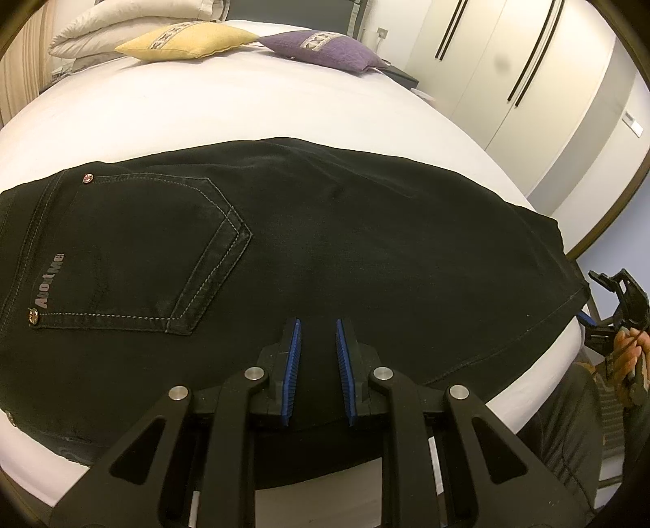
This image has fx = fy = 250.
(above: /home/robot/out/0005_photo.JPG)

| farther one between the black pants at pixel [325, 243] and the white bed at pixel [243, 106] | the white bed |
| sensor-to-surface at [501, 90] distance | 91.0 centimetres |
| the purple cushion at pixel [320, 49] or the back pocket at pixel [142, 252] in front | the back pocket |
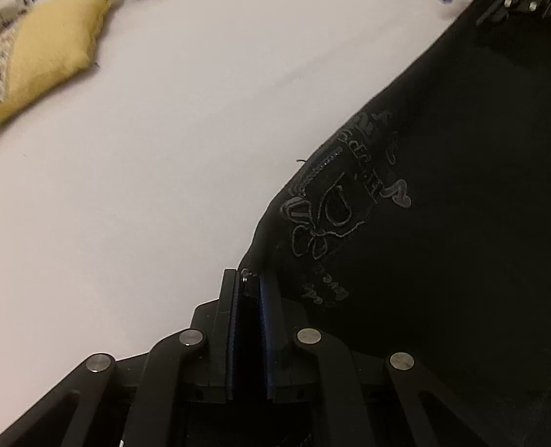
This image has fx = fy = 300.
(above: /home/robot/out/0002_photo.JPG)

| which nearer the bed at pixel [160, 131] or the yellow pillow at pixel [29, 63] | the bed |
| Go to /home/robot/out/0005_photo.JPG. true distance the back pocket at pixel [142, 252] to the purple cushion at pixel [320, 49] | 80.9 centimetres |
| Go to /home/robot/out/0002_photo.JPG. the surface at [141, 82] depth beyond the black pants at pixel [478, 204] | 14.2 centimetres |
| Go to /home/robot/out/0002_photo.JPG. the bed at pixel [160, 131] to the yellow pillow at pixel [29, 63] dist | 30.9 centimetres |
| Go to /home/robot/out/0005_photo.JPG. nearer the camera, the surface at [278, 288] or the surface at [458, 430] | the surface at [458, 430] |
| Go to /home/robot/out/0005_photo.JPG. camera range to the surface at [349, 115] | 36.1 centimetres |
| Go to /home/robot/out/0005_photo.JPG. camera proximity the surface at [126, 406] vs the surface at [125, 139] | the surface at [126, 406] |
